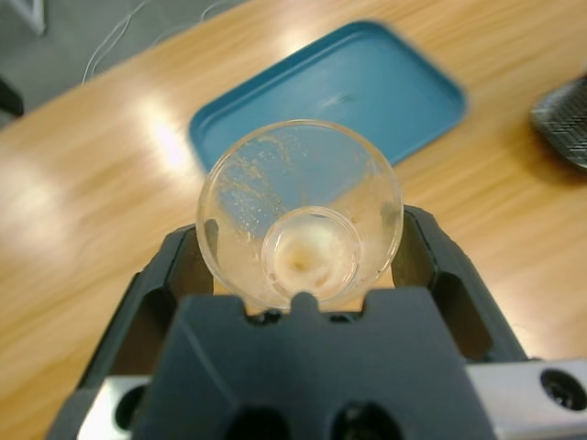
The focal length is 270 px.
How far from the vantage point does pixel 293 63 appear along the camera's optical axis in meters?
0.294

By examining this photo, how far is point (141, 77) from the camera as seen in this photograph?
32.8 cm

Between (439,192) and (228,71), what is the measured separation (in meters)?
0.262

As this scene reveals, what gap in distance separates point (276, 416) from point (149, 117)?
0.350m

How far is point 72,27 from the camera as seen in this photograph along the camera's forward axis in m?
1.712

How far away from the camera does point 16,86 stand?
5.259ft

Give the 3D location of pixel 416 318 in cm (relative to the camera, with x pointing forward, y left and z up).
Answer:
(5.2, -2.3, -1.6)

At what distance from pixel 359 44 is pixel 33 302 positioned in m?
0.419

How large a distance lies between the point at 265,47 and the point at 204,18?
1.676 meters

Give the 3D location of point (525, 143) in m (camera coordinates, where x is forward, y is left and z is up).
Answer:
(0.234, -0.196, 0.082)

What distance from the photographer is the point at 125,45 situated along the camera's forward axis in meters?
1.564

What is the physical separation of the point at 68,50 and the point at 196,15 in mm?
851

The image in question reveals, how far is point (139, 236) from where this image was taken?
25.8cm

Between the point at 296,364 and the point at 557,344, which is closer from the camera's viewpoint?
the point at 296,364

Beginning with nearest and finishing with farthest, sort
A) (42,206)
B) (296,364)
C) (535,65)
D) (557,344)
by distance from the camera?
(296,364) < (557,344) < (535,65) < (42,206)

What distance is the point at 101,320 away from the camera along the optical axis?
0.237 metres

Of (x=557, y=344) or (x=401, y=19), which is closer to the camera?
(x=557, y=344)

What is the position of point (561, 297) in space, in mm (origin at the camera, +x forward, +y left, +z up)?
(193, -190, -43)

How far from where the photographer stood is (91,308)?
242 millimetres

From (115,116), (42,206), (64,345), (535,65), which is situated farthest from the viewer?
(115,116)

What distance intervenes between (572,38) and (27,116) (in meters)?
0.639

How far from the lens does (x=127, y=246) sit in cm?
25.7

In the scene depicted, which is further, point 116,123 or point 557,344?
point 116,123
